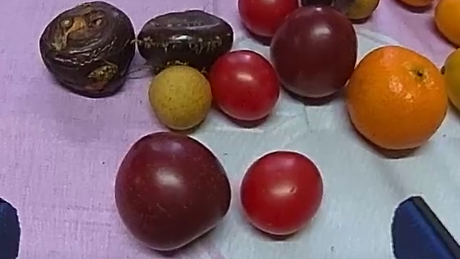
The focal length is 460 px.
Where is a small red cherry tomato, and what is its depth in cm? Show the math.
Position in the image: (281, 192)
Edge pixels: (259, 231), (301, 154)
Size in pixels = sqrt((301 - 259)**2 + (231 - 154)**2) = 88 px
Physical size ~ 3.1 cm
Depth = focal length * physical size / size in pixels = 460 * 3.1 / 88 = 16.2 cm
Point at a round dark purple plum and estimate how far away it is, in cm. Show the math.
Position in the image: (172, 190)
Edge pixels: (136, 141), (202, 236)
Size in pixels = sqrt((202 - 136)**2 + (236 - 141)**2) = 116 px
Physical size ~ 3.8 cm
Depth = focal length * physical size / size in pixels = 460 * 3.8 / 116 = 15.1 cm
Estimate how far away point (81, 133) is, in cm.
18.7
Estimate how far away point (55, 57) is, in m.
0.19
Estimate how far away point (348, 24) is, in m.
0.19
